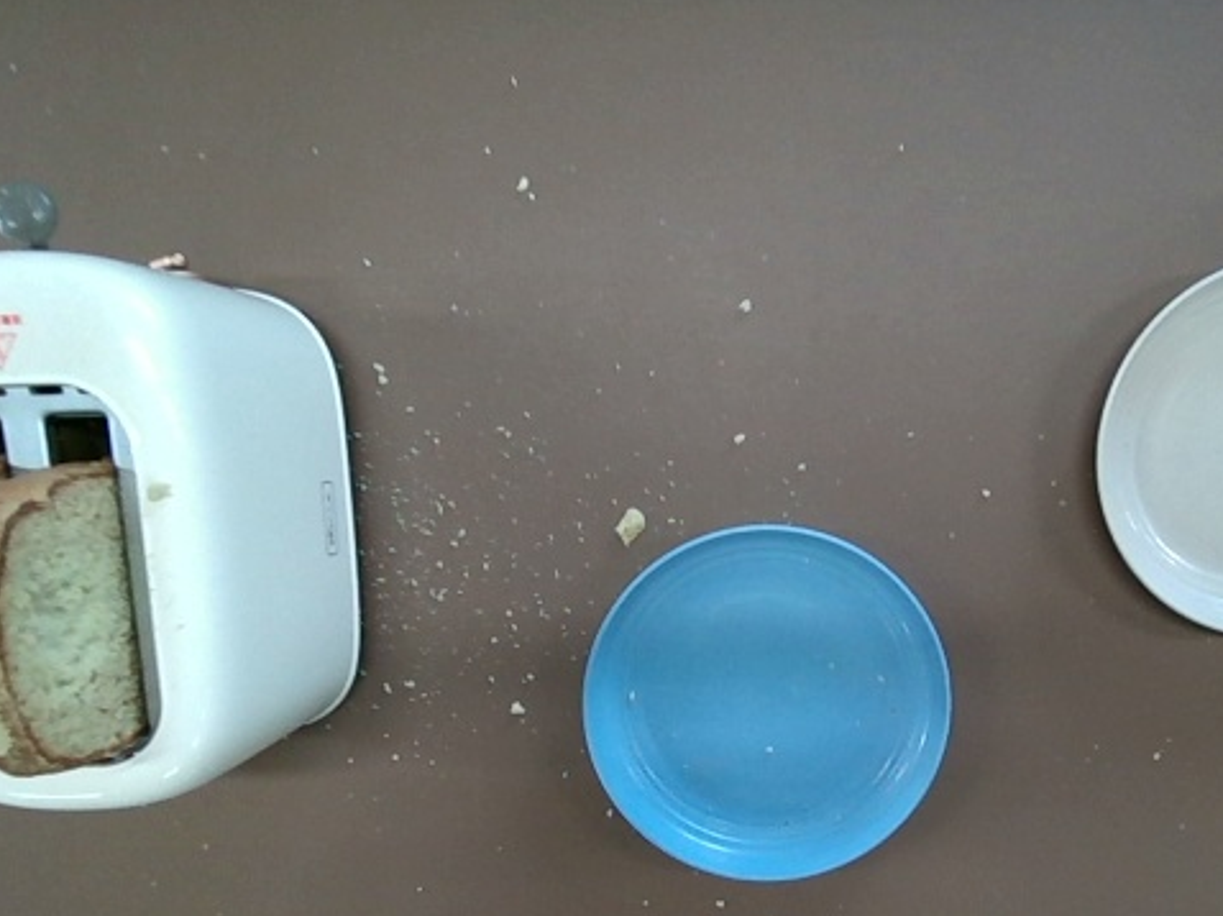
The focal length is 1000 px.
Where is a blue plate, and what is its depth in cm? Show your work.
Location: (766, 702)
Opposite edges: (584, 702), (950, 702)
Span in pixels = 950 - 584 = 366 px
Real span ≈ 19.9 cm
Depth = focal length × real span / span in pixels = 1000 × 19.9 / 366 = 54.4 cm
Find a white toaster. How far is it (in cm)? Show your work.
Location: (44, 356)
Opposite edges: (111, 262), (156, 800)
Span in pixels = √((156 - 111)² + (800 - 262)²) = 540 px
Real span ≈ 21.2 cm
Depth = focal length × real span / span in pixels = 1000 × 21.2 / 540 = 39.3 cm
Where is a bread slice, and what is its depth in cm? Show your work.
Location: (39, 633)
Opposite edges: (19, 476), (56, 767)
Span in pixels = √((56 - 19)² + (767 - 476)²) = 293 px
Real span ≈ 10.2 cm
Depth = focal length × real span / span in pixels = 1000 × 10.2 / 293 = 34.8 cm
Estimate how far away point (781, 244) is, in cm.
51.9
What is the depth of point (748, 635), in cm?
54.7
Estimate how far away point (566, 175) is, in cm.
51.3
